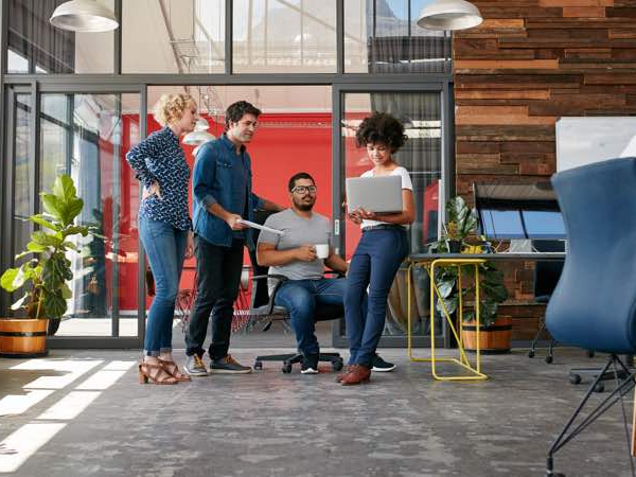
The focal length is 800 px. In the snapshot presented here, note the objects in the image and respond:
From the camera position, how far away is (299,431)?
2.86 m

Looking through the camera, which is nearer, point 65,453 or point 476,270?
point 65,453

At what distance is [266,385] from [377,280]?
0.78 meters

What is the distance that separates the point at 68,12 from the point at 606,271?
4.03 meters

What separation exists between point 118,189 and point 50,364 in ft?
5.47

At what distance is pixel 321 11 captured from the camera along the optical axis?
632 cm

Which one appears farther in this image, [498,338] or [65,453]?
[498,338]

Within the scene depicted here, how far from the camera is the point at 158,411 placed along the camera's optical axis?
3.30 m

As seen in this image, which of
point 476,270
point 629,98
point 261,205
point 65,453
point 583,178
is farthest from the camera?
point 629,98

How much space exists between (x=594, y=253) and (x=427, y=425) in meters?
1.24

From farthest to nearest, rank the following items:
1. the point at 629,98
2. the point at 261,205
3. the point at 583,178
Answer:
the point at 629,98
the point at 261,205
the point at 583,178

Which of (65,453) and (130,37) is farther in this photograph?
(130,37)

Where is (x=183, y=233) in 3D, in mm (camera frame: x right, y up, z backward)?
(-703, 25, -4214)

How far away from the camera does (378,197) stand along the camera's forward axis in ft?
13.1

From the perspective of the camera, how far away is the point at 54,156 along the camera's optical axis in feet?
20.7

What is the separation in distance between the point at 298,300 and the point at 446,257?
3.26ft

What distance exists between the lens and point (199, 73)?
6.24 meters

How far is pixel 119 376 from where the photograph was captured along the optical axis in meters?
4.49

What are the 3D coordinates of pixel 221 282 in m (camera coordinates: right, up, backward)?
(-0.53, -0.24, -4.43)

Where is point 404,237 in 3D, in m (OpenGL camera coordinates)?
(0.45, 0.00, -4.18)

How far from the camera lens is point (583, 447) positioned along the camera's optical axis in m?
2.59

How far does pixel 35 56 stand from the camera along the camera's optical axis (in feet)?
20.7

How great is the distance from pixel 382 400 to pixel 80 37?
420 centimetres
